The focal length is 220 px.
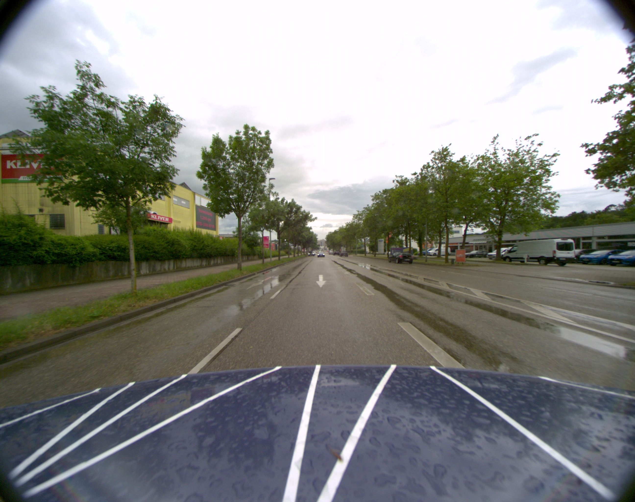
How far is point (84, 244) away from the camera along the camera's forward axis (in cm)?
1071

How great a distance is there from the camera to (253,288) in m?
10.7

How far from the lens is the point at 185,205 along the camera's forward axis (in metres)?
35.9

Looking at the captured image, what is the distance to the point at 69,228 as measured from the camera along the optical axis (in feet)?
63.6

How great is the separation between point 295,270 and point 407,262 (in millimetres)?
13443

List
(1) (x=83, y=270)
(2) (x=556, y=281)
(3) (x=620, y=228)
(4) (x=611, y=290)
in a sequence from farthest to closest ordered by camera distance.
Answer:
(3) (x=620, y=228) → (2) (x=556, y=281) → (1) (x=83, y=270) → (4) (x=611, y=290)

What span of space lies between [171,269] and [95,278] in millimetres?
5840

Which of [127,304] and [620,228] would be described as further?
[620,228]

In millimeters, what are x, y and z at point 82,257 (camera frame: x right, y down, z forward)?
(-11195, 212, 10549)

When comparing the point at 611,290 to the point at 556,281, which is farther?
the point at 556,281

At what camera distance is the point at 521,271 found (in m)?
15.5

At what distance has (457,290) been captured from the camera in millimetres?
8596

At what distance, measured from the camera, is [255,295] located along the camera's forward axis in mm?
8911

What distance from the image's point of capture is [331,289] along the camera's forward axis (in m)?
9.61

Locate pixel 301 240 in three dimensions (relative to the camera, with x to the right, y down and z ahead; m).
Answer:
(-4.97, -3.83, 64.09)

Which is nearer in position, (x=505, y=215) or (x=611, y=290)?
(x=611, y=290)

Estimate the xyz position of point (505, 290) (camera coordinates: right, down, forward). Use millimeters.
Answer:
(7333, 1451, 8775)

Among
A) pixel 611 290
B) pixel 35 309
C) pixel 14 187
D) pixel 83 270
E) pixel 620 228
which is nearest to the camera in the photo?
pixel 35 309

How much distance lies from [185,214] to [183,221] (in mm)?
1297

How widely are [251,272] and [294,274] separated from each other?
325cm

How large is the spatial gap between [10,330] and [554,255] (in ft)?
105

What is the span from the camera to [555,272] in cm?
1447

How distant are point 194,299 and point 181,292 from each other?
26.1 inches
